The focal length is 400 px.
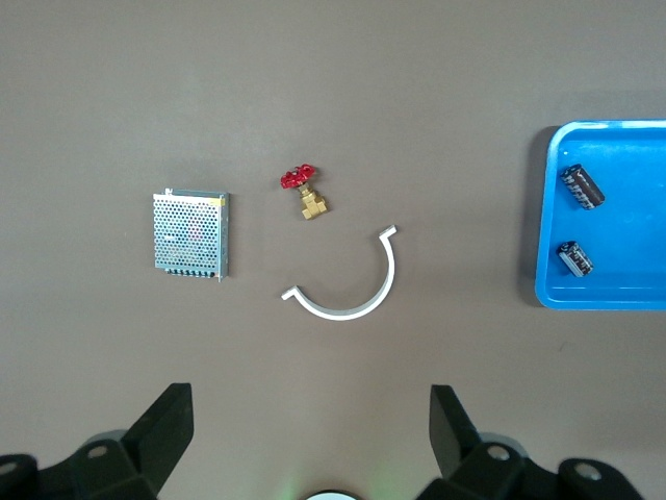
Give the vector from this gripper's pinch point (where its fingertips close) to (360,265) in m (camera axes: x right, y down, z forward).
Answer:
(0.047, -0.046, 0.451)

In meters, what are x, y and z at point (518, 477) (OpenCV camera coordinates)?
(0.044, 0.054, 0.096)

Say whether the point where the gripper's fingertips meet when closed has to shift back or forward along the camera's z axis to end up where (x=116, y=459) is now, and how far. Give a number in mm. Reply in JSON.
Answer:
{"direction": "back", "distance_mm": 63}

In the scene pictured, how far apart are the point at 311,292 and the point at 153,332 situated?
27.2cm

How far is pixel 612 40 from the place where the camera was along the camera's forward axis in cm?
53.3

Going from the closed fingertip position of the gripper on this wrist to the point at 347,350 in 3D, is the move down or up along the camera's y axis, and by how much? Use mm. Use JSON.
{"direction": "down", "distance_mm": 91}

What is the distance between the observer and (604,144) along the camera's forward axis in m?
0.559

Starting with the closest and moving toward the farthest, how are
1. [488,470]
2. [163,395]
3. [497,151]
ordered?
[488,470] → [163,395] → [497,151]

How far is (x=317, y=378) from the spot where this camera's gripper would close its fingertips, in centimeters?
51.4

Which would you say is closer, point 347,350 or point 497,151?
point 497,151

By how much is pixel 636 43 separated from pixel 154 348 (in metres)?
0.834

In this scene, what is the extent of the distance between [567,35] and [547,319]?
401 millimetres

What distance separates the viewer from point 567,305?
579mm

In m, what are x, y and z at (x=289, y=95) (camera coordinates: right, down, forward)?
(-0.066, -0.225, 0.570)

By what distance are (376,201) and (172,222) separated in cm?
29.8

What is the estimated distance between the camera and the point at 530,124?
0.560 meters

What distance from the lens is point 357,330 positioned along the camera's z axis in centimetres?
63.7

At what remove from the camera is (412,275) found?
61.4 centimetres

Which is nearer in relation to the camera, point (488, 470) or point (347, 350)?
point (488, 470)

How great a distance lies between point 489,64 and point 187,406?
0.574 meters

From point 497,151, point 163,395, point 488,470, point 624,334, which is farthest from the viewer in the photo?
point 624,334

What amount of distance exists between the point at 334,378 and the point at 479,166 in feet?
1.302

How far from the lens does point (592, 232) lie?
58.4cm

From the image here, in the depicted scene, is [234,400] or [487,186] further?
[234,400]

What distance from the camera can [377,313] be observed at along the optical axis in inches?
24.79

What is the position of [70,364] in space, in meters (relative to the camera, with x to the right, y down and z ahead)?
(-0.451, 0.186, 0.677)

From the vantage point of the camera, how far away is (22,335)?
2.199 feet
